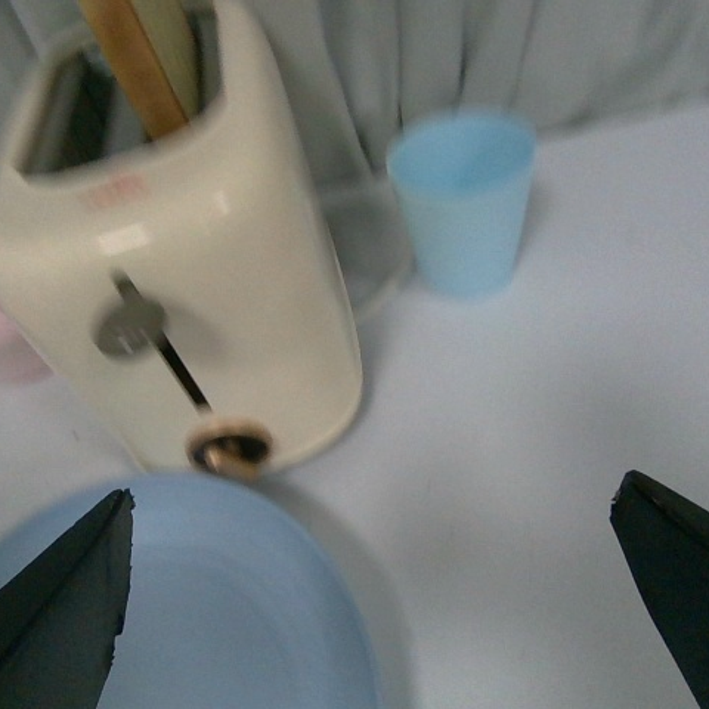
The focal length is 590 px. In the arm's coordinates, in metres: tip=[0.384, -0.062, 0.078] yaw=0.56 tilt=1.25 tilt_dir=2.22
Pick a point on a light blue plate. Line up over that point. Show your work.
Light blue plate: at (198, 606)
Spot straight below the gripper: (425, 700)
Offset right in the image ≈ -0.096 m
Offset up in the image ≈ 0.039 m
Image right, in the arm's axes = (cos(yaw), sin(yaw)) = (cos(0.56), sin(0.56)) = (0.847, 0.531)
Image up, in the arm's axes = (-sin(yaw), cos(yaw)) = (-0.531, 0.847)
Move = offset right * image right + offset up * image up = -0.096 * (0.847, 0.531) + 0.039 * (-0.531, 0.847) = (-0.102, -0.018) m
New position = tip + move = (0.384, -0.062) + (-0.102, -0.018) = (0.282, -0.080) m
Length of the move = sqrt((-0.102)^2 + (-0.018)^2) = 0.104 m
Lined up already (within 0.02 m)? 0.104 >= 0.02, so no
